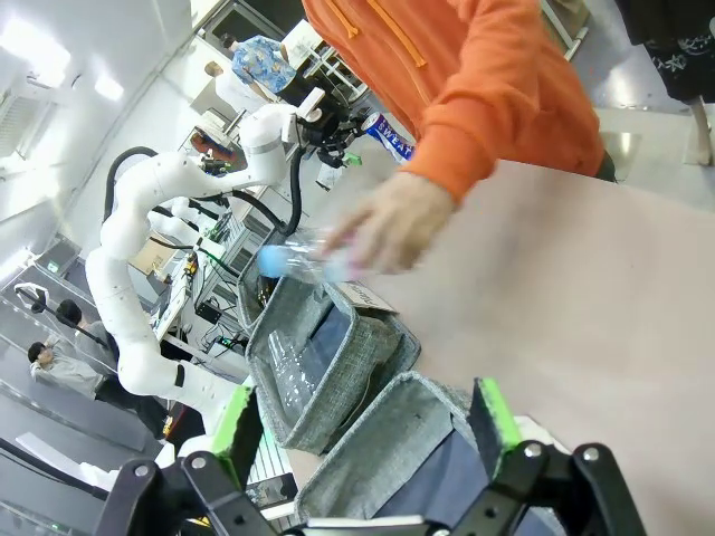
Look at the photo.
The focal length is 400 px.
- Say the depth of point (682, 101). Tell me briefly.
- The depth of point (682, 101) is 943 millimetres.
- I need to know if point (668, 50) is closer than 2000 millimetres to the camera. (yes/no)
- yes
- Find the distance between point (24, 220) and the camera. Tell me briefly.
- The distance between the lens and point (24, 220) is 3219 millimetres.
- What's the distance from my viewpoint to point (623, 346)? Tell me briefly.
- Point (623, 346) lies at roughly 315 millimetres from the camera.
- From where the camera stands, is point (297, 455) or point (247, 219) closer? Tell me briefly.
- Of point (297, 455) and point (247, 219), the shallower in depth is point (297, 455).
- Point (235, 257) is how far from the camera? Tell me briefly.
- The range from the camera to point (235, 257) is 2487 millimetres.
